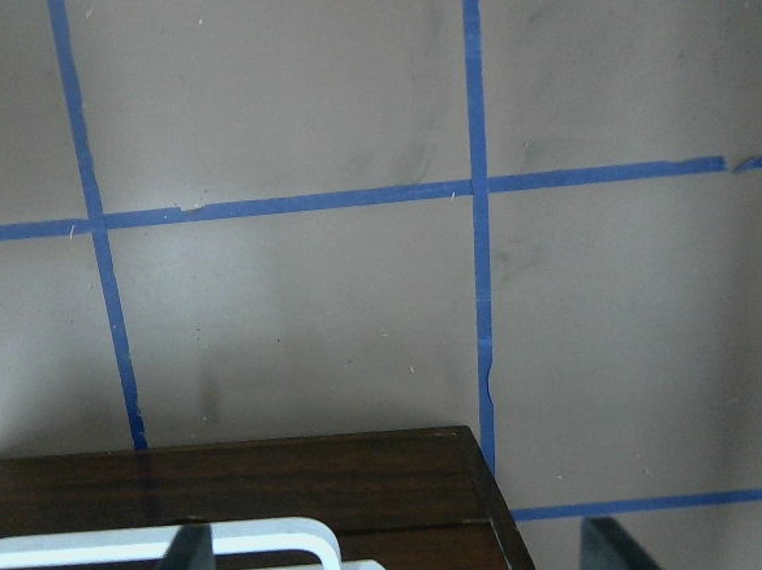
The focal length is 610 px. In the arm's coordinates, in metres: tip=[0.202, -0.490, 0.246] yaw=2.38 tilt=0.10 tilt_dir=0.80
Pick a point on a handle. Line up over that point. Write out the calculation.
Handle: pixel (270, 536)
Spot straight below the gripper: (368, 326)
Gap right in the picture ≈ -0.048 m
Gap up in the picture ≈ -0.054 m
Picture right, in the arm's axes = (cos(yaw), sin(yaw)) = (cos(2.38), sin(2.38)) = (-0.724, 0.690)
Picture up, in the arm's axes = (-sin(yaw), cos(yaw)) = (-0.690, -0.724)
Move = gap right × picture right + gap up × picture up = -0.048 × (-0.724, 0.690) + (-0.054) × (-0.690, -0.724) = (0.072, 0.006) m
Target = tip + move = (0.202, -0.490) + (0.072, 0.006) = (0.274, -0.484) m
Distance to move = √(0.072² + 0.006²) = 0.072 m
Already lined up (within 0.02 m)? 0.072 ≥ 0.02, so no
